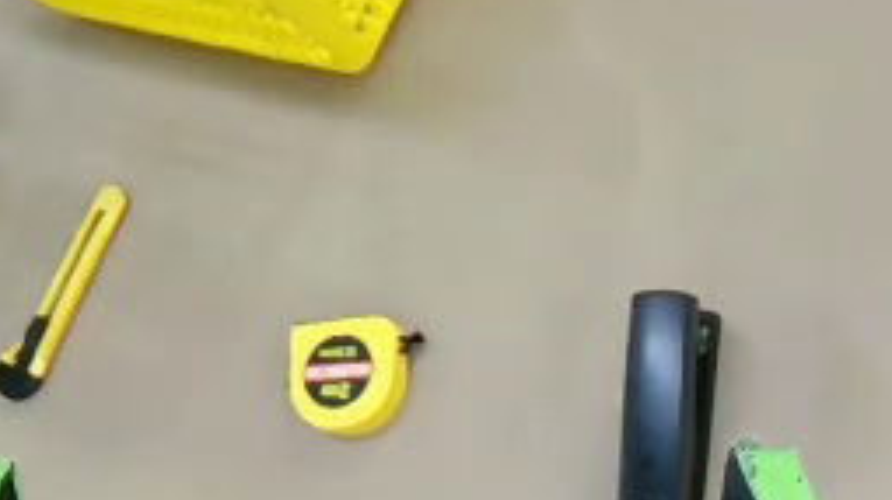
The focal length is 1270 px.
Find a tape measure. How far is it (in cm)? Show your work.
Location: (348, 361)
Endpoints: (356, 319), (356, 435)
Apparent span = 435 - 319 = 116 px
Actual span ≈ 5.8 cm
Depth = focal length × actual span / apparent span = 1270 × 5.8 / 116 = 63.5 cm
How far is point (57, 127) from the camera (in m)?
0.84
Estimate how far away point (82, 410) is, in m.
0.71
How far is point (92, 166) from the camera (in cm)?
80.5
